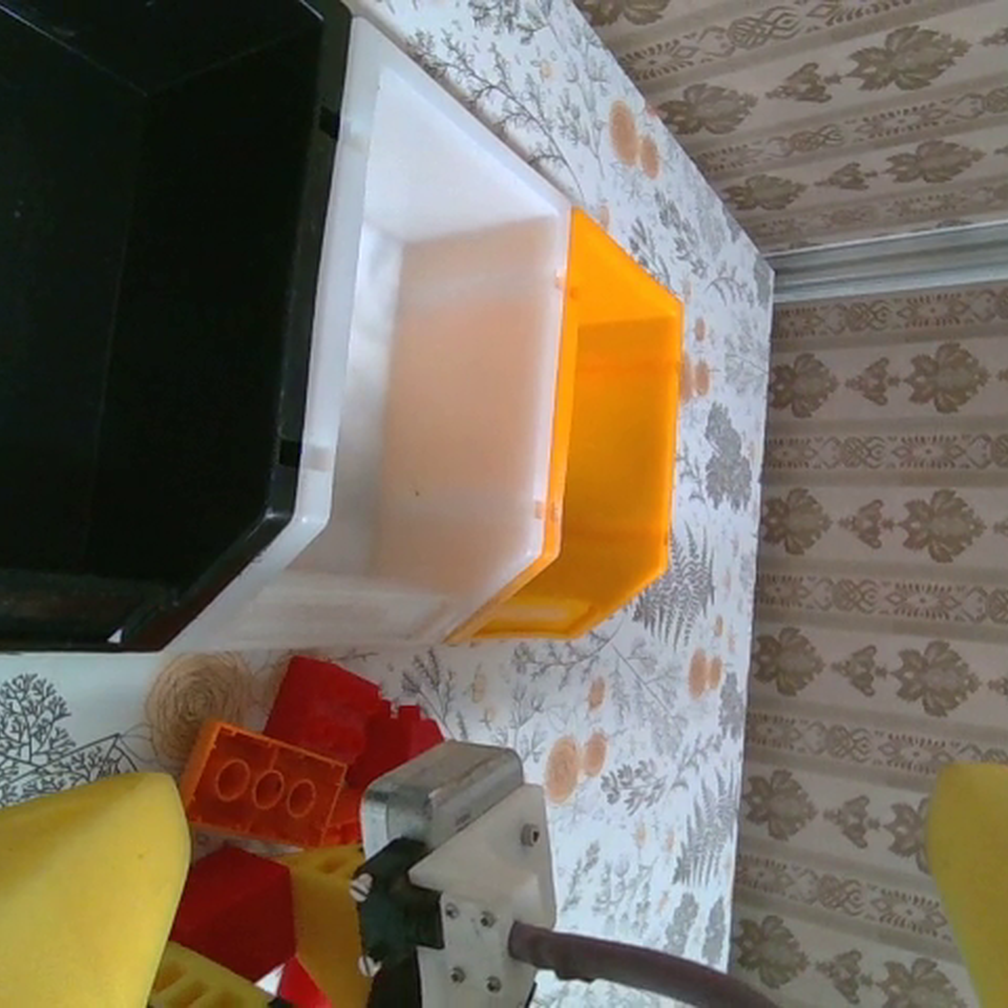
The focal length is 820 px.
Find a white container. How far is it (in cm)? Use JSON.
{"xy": [418, 519], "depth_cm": 32.4}
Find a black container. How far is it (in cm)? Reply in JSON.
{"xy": [97, 177], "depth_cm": 23.8}
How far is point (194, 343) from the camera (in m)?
0.220
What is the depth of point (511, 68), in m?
0.422
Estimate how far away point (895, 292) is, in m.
0.808
